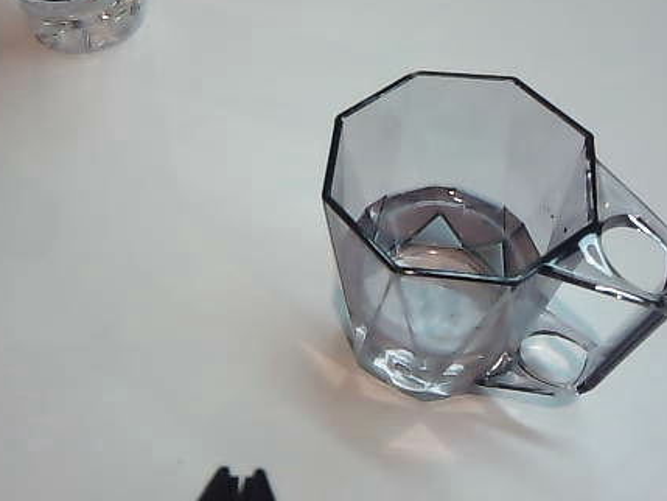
What's the range from the camera to point <520, 241> in centimetres? Roughly is fine. 26 centimetres
Say the depth of point <52, 409>. (Unit: centimetres) Roughly is fine. 27 centimetres
whats closer to the camera point <383, 35> or point <263, 465> Point <263, 465>
For this image, determine the depth of point <251, 456>. (Unit: centimetres) Roughly is fine. 26 centimetres
What's the z-distance of point <198, 315> from the camera in centimetres? Roughly is fine. 29 centimetres
What's the depth of point <311, 395> in this frame in centimetres? Roughly is fine. 28 centimetres
